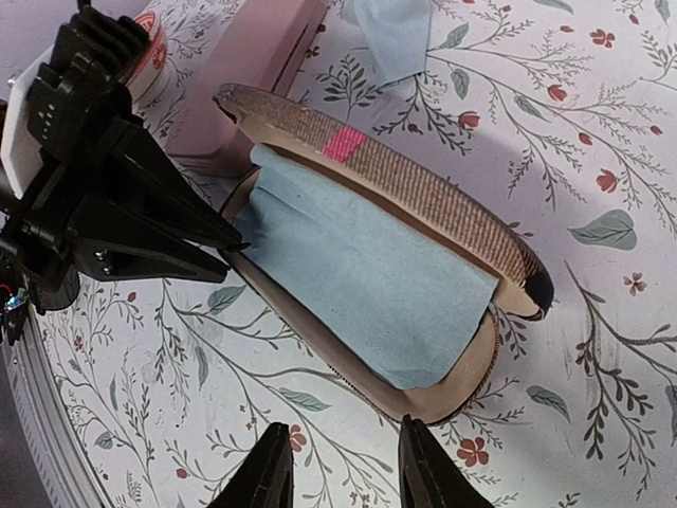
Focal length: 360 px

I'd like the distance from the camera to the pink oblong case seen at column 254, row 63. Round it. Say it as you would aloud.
Twenty-one centimetres.
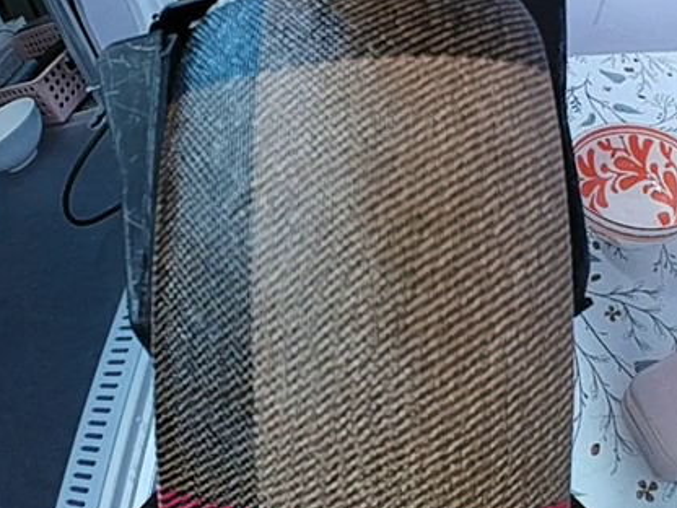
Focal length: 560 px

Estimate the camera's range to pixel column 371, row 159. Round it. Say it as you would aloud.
Seven centimetres.
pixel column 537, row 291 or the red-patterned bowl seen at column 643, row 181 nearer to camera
Pixel column 537, row 291.
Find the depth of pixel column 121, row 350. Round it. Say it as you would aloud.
Forty-three centimetres.
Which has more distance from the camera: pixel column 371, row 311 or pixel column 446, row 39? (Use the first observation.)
Pixel column 446, row 39.
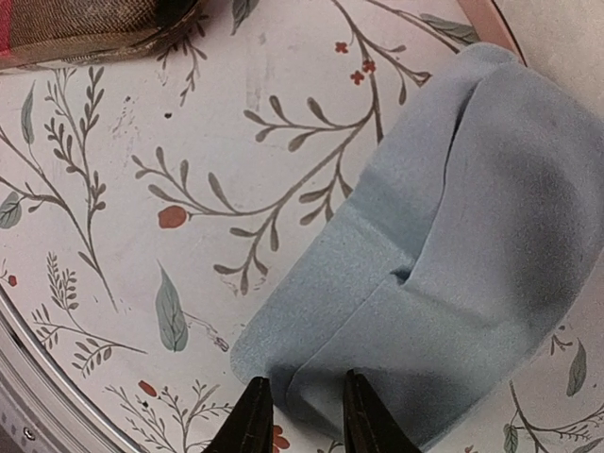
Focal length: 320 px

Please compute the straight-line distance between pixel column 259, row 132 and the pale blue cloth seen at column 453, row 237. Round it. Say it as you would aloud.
Six centimetres.
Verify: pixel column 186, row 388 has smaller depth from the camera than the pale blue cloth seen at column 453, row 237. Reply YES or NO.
NO.
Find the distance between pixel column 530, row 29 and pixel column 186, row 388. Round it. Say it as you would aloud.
Seventeen centimetres.
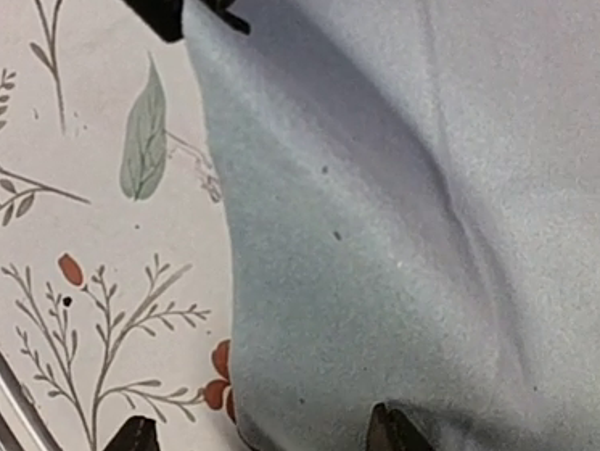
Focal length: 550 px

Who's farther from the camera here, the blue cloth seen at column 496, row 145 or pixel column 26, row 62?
Pixel column 26, row 62.
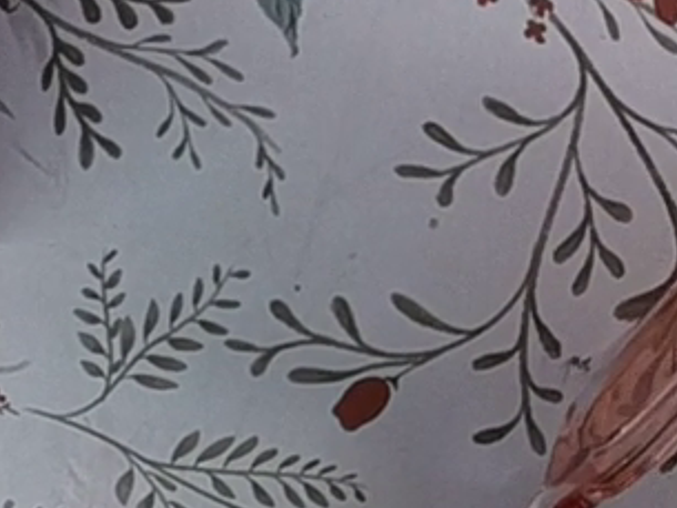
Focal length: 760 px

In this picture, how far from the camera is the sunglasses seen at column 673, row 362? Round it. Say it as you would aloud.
Twelve centimetres.
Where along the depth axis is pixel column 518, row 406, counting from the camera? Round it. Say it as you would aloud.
Thirteen centimetres.
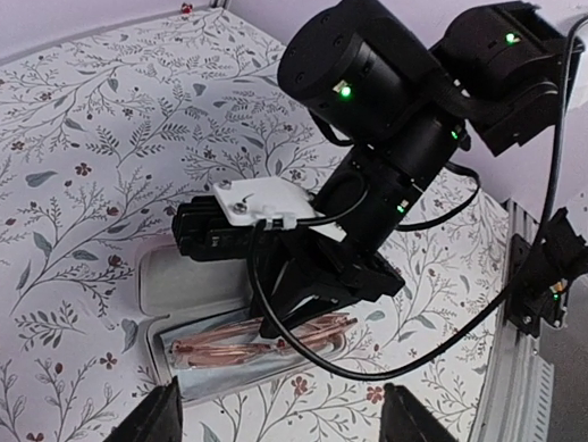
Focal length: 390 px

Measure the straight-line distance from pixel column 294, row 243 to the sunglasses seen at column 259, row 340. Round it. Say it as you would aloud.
Ten centimetres.
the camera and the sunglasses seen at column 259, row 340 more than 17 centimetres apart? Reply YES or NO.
YES.
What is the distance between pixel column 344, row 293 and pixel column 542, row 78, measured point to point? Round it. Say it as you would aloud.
Eighteen centimetres.
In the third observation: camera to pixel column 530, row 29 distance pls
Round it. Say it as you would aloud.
Seven centimetres.
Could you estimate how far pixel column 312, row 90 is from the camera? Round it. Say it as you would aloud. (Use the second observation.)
Seven centimetres.
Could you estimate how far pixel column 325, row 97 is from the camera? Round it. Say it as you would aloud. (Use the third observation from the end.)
Ten centimetres.
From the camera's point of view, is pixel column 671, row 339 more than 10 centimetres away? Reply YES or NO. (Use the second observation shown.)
YES.
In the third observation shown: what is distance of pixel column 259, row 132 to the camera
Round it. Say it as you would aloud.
Nine centimetres.
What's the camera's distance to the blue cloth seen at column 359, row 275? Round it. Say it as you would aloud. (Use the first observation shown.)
Sixteen centimetres.
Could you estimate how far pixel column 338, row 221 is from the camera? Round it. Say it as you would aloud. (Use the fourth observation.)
Ten centimetres.
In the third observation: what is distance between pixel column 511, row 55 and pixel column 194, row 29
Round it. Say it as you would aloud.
Nine centimetres.
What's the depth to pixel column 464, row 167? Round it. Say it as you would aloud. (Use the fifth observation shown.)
Thirteen centimetres.
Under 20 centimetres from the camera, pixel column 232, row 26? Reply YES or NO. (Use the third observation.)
YES.
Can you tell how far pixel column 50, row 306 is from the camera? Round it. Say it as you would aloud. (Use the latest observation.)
Twenty-five centimetres.
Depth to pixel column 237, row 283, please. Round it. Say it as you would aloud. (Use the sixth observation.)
Thirty centimetres.
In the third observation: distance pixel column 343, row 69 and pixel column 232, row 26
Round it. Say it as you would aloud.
Four centimetres.
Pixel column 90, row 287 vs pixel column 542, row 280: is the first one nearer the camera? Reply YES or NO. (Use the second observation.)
NO.
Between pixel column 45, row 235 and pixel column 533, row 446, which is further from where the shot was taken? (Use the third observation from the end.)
Pixel column 45, row 235.
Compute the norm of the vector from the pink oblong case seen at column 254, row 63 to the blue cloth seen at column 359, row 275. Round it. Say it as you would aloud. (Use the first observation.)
Fifteen centimetres.
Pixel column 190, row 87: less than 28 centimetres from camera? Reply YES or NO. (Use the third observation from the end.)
YES.
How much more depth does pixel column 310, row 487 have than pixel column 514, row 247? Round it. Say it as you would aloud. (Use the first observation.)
Six centimetres.
